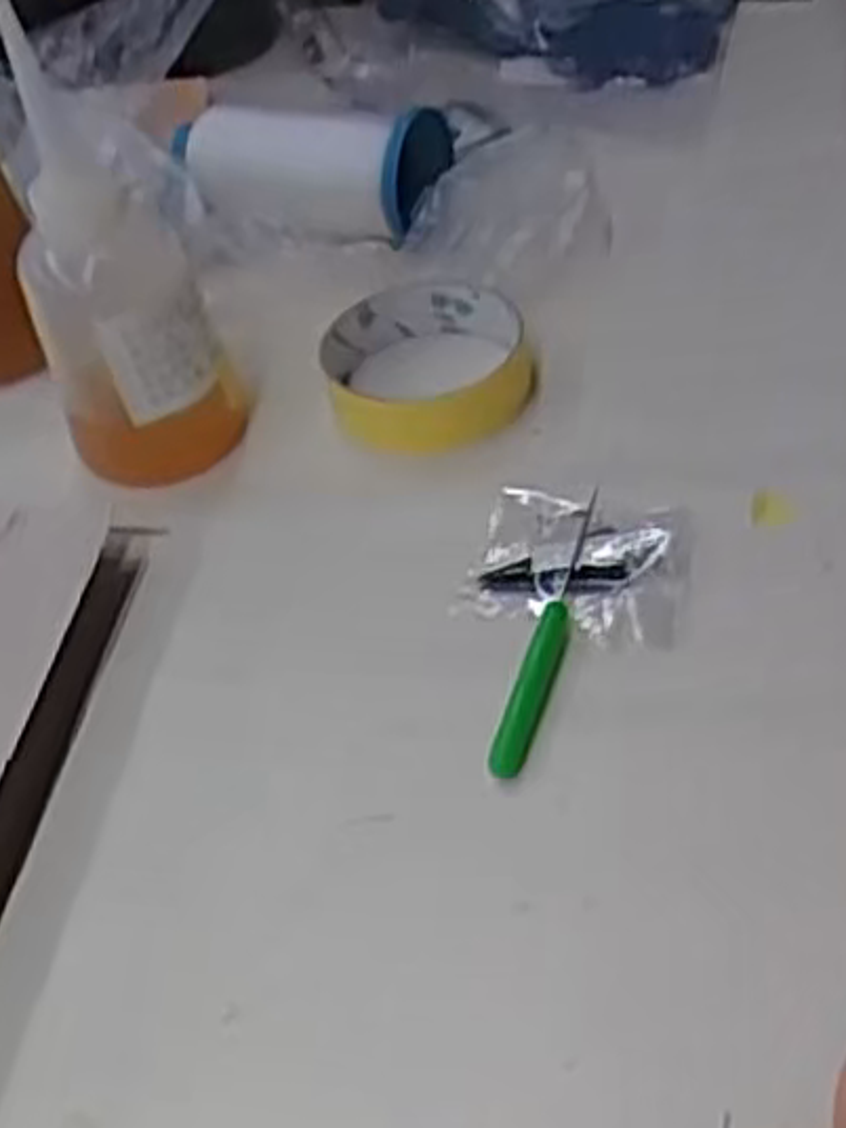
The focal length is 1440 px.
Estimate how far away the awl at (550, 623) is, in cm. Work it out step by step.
Endpoints: (570, 517), (512, 778)
True size ≈ 8.8 cm
Size in pixels = √((570 - 512)² + (778 - 517)²) = 267 px
Distance from the camera = focal length × true size / size in pixels = 1440 × 8.8 / 267 = 47.5 cm
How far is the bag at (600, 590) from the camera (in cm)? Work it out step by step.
Endpoints: (470, 569), (683, 604)
True size ≈ 7.3 cm
Size in pixels = √((683 - 470)² + (604 - 569)²) = 216 px
Distance from the camera = focal length × true size / size in pixels = 1440 × 7.3 / 216 = 48.7 cm
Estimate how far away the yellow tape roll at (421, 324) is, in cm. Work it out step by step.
Endpoints: (319, 364), (537, 364)
True size ≈ 8.7 cm
Size in pixels = 537 - 319 = 218 px
Distance from the camera = focal length × true size / size in pixels = 1440 × 8.7 / 218 = 57.5 cm
